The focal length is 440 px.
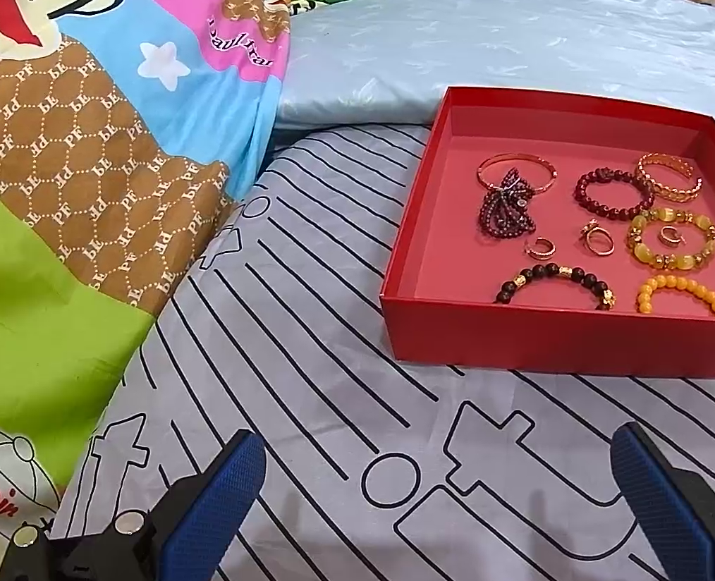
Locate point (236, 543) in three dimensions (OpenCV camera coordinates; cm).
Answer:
(-5.9, 11.1, 16.5)

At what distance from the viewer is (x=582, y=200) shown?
0.878ft

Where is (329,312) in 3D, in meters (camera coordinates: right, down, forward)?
(-0.016, 0.012, 0.246)

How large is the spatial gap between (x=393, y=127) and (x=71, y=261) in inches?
11.81

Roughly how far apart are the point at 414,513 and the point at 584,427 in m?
0.085

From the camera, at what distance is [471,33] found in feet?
1.548

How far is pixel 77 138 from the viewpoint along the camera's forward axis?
284 millimetres

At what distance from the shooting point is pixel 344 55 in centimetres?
44.8

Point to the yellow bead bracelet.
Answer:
(681,297)

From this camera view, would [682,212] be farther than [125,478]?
Yes

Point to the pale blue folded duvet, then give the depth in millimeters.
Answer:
(575, 29), 474 millimeters

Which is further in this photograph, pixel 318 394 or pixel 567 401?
pixel 318 394

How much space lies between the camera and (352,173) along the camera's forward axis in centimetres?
34.5

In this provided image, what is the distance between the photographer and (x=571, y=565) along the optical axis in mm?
131

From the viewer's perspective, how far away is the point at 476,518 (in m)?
0.155

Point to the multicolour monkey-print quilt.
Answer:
(11, 163)

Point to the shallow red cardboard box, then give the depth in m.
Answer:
(603, 339), 0.161 m

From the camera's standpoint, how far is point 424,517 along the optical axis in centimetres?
16.0

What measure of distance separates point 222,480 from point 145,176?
0.333 m

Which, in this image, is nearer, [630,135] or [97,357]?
[97,357]

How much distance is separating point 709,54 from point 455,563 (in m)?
0.717
